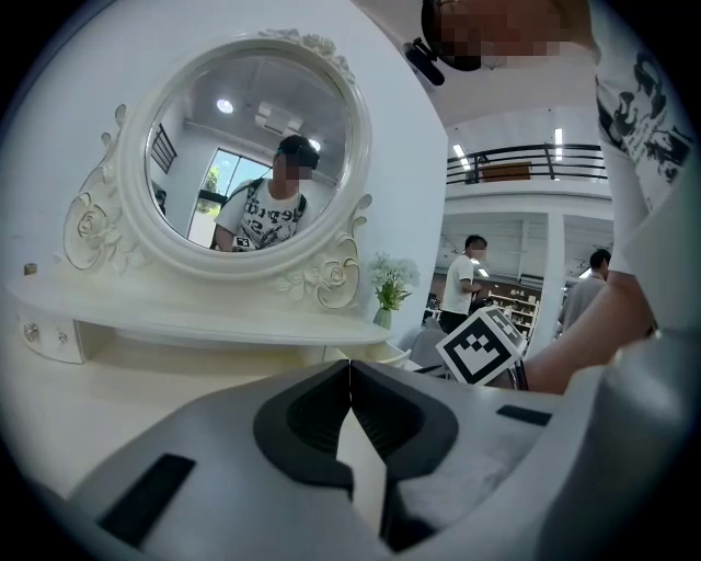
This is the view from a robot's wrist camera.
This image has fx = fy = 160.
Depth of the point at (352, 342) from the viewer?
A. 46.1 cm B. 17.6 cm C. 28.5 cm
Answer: C
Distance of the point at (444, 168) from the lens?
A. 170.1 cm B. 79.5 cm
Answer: B
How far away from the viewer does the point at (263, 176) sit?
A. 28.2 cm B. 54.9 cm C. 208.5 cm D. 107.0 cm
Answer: A
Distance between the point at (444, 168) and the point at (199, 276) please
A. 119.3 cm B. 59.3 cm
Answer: A
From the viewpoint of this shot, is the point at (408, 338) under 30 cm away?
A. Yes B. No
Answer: B
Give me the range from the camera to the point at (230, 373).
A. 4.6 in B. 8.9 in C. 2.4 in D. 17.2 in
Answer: B
